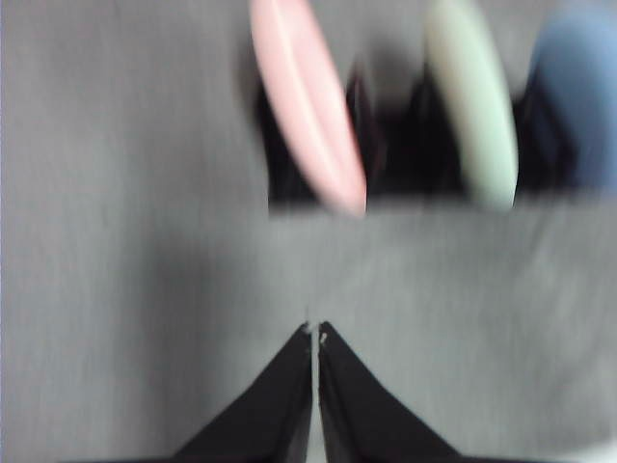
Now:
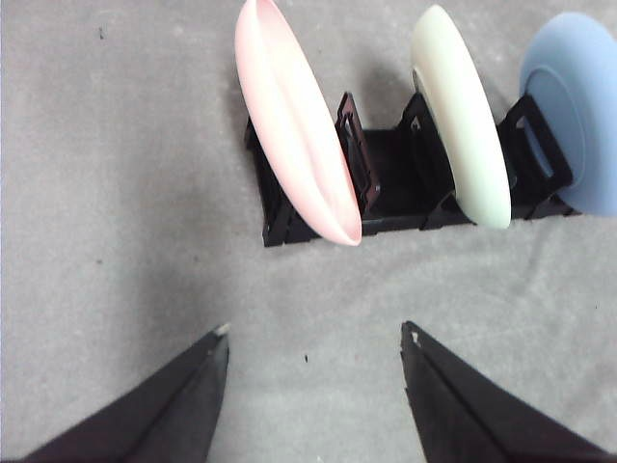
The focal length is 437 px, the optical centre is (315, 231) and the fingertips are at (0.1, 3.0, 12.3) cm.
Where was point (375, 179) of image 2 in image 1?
[382, 148]
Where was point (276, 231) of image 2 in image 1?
[281, 194]
